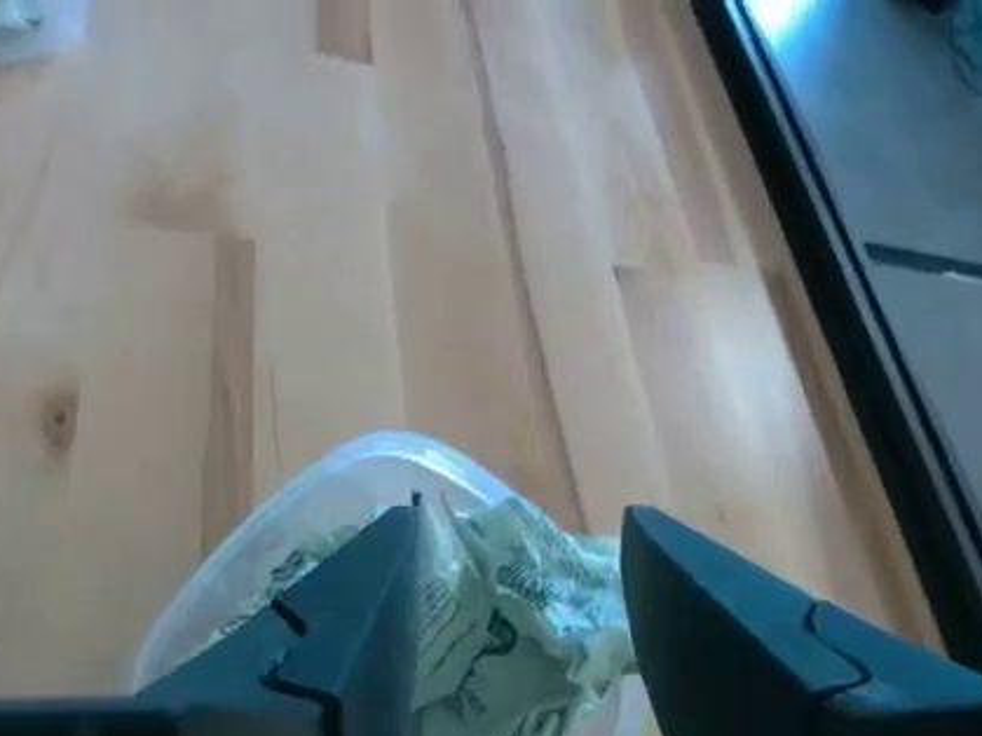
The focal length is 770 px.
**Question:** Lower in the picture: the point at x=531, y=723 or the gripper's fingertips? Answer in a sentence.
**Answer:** In the picture, the point at x=531, y=723 appears lower than the gripper's fingertips.

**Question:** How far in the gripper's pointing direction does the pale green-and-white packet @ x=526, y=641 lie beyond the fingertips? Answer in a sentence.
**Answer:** The fingertips would draw even with the pale green-and-white packet @ x=526, y=641 after a forward move of 1.3 centimeters.

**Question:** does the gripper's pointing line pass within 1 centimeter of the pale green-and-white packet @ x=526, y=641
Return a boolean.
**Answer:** false

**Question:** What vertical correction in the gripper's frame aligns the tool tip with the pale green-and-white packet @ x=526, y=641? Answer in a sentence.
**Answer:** For the arm to point straight at the pale green-and-white packet @ x=526, y=641, its up/down shift in gripper coordinates is 2.5 centimeters down.

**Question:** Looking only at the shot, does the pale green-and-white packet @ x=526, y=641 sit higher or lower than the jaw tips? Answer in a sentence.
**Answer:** The pale green-and-white packet @ x=526, y=641 is lower in the shot.

